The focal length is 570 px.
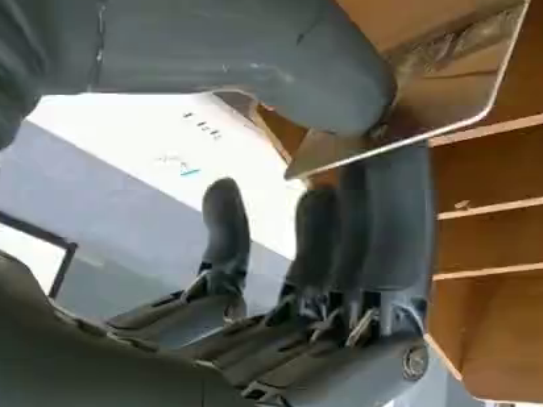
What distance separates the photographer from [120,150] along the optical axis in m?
0.344

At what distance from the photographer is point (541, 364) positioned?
185 millimetres

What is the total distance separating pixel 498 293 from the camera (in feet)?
0.693

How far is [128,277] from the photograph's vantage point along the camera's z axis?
10.962ft

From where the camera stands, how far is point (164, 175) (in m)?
0.362

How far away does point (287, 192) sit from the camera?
0.353 meters

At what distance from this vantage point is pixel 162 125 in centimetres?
30.0

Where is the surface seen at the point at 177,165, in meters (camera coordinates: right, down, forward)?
(-0.051, -0.021, 0.342)

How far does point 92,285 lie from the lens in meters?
3.236

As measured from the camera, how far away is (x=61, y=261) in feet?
10.369
